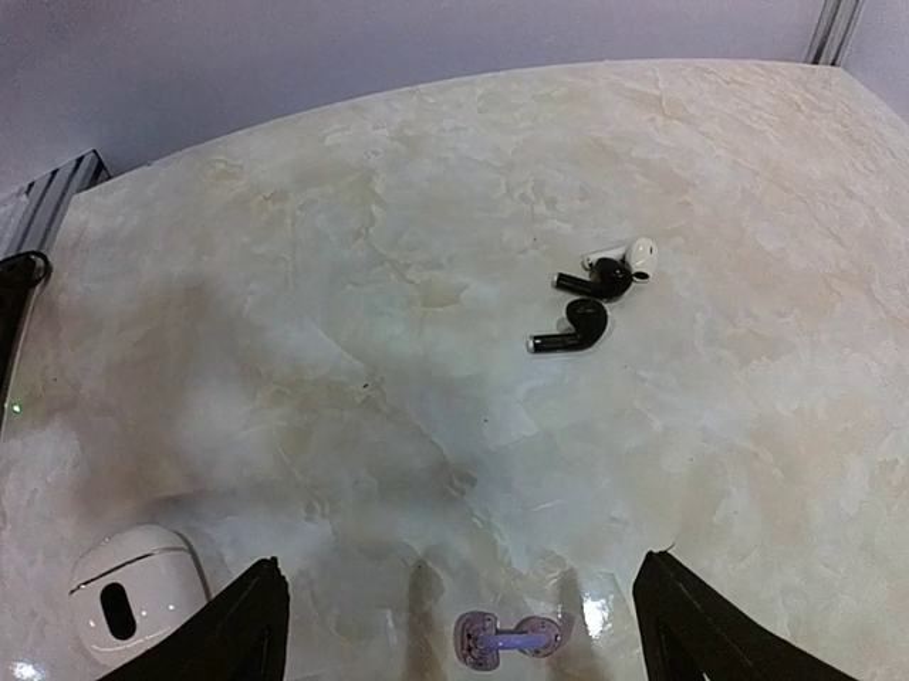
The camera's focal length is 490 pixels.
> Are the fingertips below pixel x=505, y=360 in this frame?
Yes.
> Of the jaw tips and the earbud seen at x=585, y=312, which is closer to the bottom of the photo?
The jaw tips are closer to the bottom edge than the earbud seen at x=585, y=312.
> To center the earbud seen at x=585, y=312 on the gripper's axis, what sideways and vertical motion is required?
The gripper should go 4.7 centimetres right and 2.2 centimetres up.
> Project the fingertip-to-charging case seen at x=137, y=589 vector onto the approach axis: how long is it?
Around 0.9 centimetres forward.
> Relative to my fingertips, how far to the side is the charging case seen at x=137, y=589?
Roughly 10.1 centimetres left.
